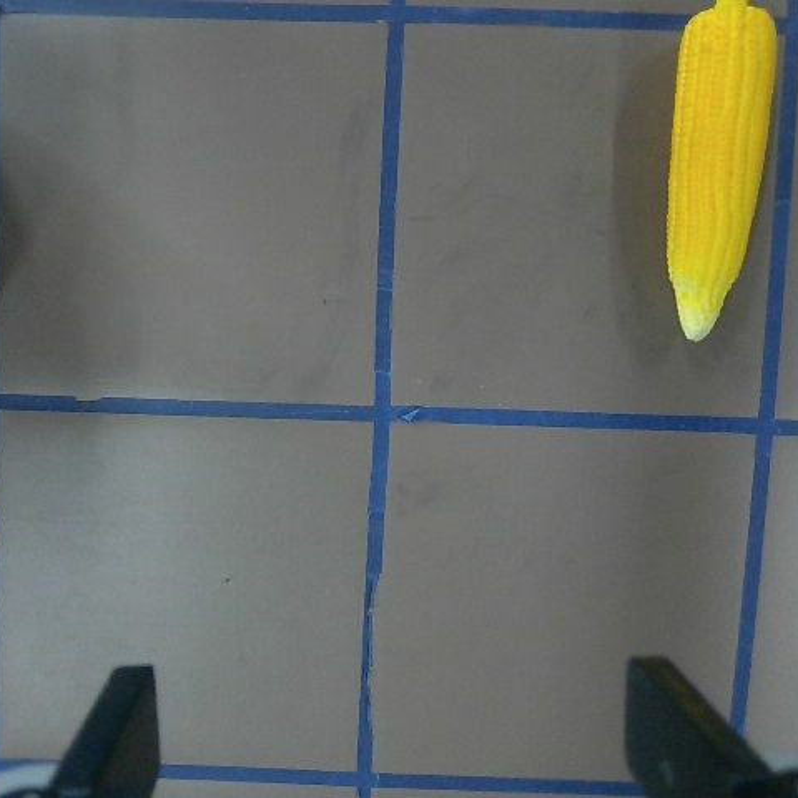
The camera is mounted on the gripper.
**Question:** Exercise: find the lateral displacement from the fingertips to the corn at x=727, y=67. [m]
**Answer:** 0.201 meters to the right.

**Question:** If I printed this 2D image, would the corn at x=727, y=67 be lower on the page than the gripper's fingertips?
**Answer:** No.

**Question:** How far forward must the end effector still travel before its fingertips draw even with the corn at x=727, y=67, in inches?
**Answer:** Around 11.1 inches.

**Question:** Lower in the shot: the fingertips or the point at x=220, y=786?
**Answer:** The point at x=220, y=786.

